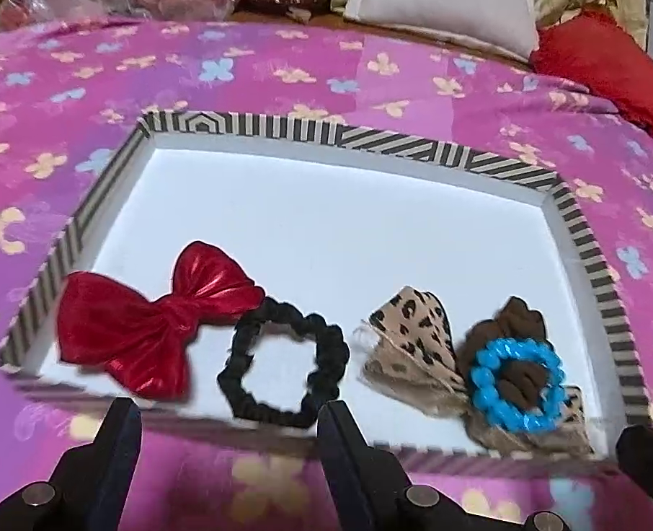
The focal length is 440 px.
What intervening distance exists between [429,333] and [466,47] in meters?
0.74

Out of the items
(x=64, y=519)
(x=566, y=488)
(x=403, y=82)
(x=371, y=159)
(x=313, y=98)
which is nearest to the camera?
(x=64, y=519)

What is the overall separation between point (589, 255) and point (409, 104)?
0.22m

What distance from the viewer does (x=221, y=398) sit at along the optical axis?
0.20 meters

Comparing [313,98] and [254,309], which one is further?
[313,98]

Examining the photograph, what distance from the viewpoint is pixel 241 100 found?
0.41 metres

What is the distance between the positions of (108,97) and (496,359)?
420 millimetres

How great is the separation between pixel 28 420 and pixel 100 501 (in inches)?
5.74

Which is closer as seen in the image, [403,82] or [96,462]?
[96,462]

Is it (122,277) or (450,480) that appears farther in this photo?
(122,277)

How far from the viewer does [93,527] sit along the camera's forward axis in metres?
0.06

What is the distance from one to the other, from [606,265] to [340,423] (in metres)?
0.24

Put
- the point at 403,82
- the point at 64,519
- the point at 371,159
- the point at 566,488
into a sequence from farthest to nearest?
the point at 403,82, the point at 371,159, the point at 566,488, the point at 64,519

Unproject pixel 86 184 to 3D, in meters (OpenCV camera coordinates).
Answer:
(-0.177, -0.065, 0.295)

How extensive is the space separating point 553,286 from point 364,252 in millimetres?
139

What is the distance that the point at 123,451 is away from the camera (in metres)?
0.09

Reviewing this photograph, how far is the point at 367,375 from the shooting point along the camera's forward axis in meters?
0.21

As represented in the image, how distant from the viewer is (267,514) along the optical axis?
0.542 feet

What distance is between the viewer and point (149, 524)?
15.3 cm

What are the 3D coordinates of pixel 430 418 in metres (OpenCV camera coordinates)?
(0.054, 0.072, 0.206)

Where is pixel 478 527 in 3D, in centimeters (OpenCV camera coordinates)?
(3.2, 4.8, 7.2)

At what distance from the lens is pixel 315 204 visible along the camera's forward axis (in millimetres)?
299

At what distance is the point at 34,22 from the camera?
1.962 ft
